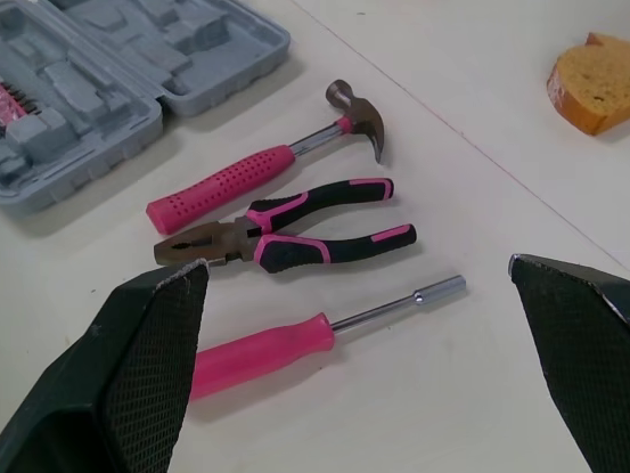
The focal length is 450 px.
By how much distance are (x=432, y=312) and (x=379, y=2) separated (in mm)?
326

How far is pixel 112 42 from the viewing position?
0.361 metres

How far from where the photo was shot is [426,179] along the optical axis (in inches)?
12.17

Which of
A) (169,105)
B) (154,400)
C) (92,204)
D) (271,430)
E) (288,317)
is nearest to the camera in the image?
(154,400)

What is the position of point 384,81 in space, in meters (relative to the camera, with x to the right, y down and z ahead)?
(0.057, -0.128, 0.366)

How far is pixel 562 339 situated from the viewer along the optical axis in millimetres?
82

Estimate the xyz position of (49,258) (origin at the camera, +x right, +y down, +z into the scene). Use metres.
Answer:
(-0.154, 0.012, 0.261)

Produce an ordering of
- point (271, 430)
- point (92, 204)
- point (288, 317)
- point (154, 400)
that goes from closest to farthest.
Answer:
1. point (154, 400)
2. point (271, 430)
3. point (288, 317)
4. point (92, 204)

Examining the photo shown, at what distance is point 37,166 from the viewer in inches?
11.45

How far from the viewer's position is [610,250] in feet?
0.946

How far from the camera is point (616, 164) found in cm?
33.2

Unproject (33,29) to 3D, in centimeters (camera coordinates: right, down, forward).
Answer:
(-22.6, -16.6, 35.9)

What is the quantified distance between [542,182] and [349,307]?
17.6 cm

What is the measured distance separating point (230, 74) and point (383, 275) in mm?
189

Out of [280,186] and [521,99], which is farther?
[521,99]

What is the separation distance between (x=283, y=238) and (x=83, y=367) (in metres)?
0.199

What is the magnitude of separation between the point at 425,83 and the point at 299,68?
0.345 ft

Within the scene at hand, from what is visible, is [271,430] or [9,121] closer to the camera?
[271,430]

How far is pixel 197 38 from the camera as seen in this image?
36.5 centimetres

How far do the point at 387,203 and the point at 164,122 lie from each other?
17.0 centimetres

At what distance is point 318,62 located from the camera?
1.231 feet

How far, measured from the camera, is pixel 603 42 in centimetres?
37.9

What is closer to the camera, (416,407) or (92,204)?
(416,407)
